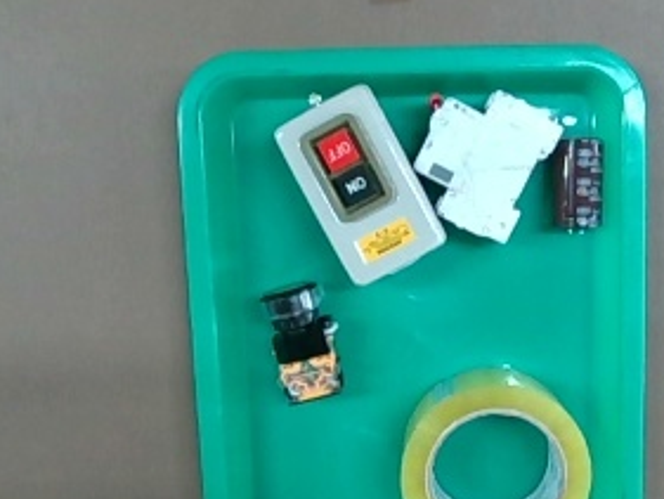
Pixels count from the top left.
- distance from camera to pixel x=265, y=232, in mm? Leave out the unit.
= 556
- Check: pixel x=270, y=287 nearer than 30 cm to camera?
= No
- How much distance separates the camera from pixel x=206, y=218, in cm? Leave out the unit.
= 53.1
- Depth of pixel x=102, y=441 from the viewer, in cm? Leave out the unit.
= 57.6
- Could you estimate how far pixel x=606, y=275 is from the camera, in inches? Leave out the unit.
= 21.2
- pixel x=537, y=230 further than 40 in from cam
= No
